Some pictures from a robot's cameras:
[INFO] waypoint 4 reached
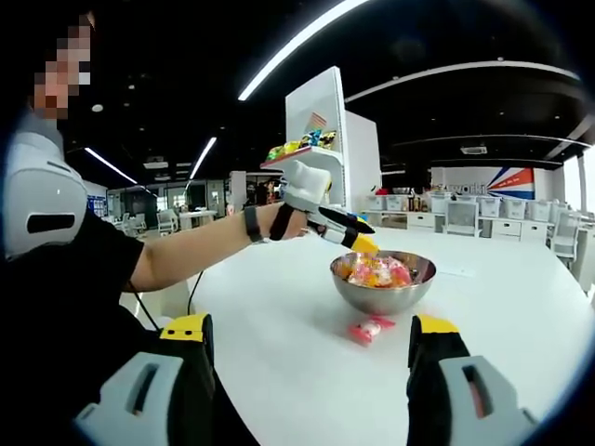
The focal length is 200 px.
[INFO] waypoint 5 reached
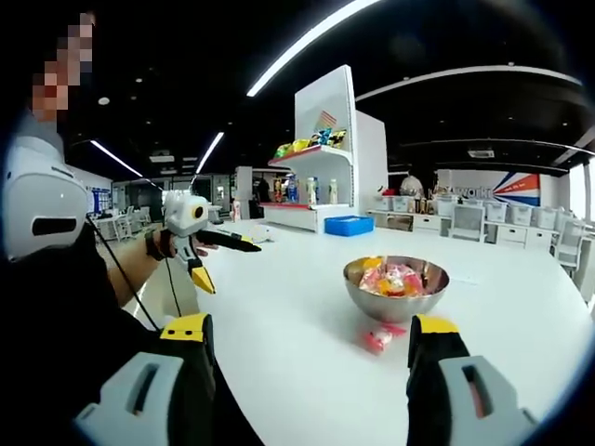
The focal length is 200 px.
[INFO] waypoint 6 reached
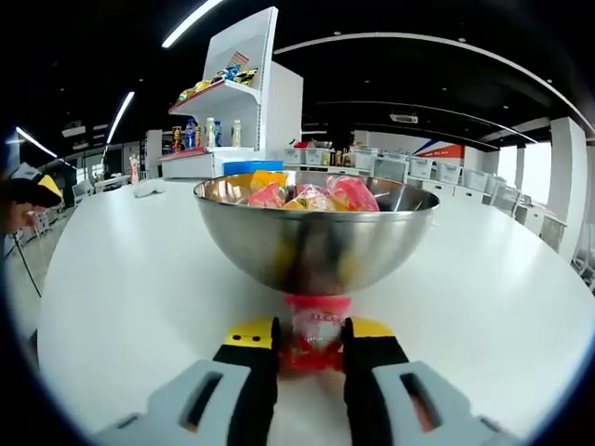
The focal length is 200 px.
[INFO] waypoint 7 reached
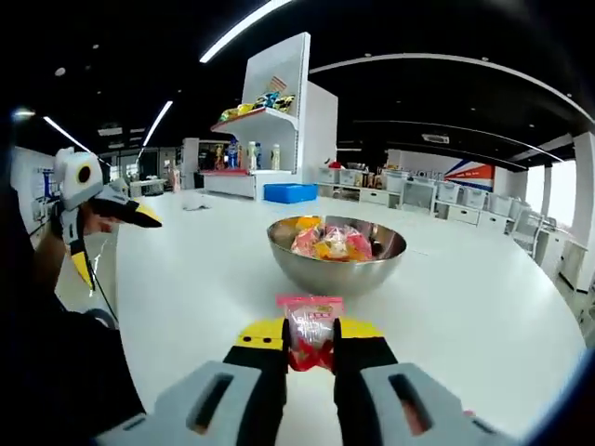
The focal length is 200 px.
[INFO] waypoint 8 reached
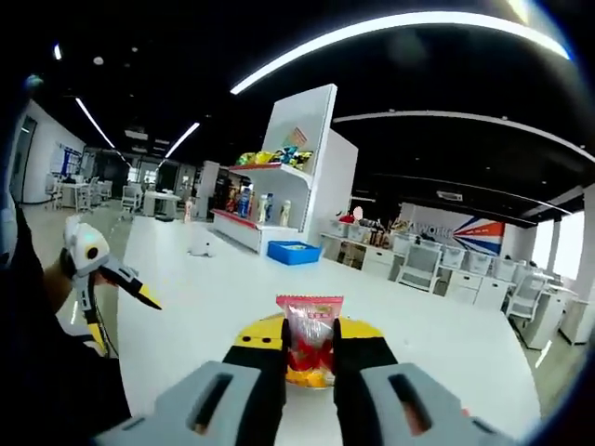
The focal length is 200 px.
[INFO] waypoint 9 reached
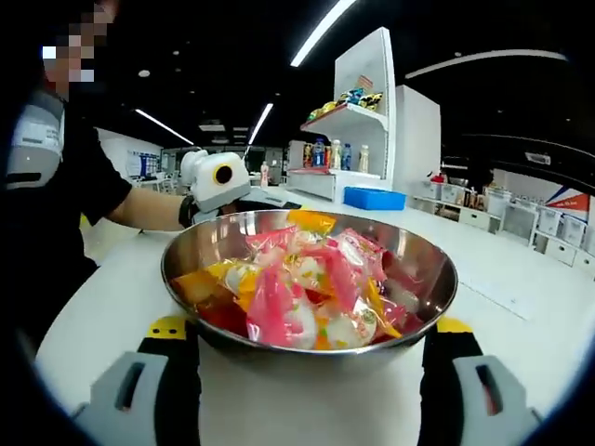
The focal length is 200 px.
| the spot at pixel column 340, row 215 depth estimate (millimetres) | 223 |
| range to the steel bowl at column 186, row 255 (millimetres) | 126 |
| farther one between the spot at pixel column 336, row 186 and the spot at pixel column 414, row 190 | spot at pixel column 414, row 190 |
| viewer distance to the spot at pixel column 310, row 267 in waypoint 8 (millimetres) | 1061 |
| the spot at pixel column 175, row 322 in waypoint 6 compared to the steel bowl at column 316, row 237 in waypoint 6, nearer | steel bowl at column 316, row 237 in waypoint 6 |
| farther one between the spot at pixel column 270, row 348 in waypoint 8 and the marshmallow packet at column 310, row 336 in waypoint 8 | marshmallow packet at column 310, row 336 in waypoint 8 |
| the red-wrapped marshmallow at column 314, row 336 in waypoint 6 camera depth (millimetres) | 89 |
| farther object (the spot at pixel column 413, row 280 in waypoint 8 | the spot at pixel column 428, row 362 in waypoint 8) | spot at pixel column 413, row 280 in waypoint 8 |
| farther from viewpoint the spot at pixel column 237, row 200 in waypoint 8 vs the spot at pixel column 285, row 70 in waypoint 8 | spot at pixel column 285, row 70 in waypoint 8 |
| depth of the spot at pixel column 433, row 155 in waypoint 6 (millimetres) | 6287 |
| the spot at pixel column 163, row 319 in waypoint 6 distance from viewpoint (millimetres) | 108 |
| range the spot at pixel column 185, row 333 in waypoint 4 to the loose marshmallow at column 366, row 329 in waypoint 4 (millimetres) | 260 |
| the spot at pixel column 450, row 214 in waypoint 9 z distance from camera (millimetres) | 2120 |
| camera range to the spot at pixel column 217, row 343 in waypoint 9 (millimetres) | 60 |
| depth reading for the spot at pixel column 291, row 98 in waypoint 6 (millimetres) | 2966 |
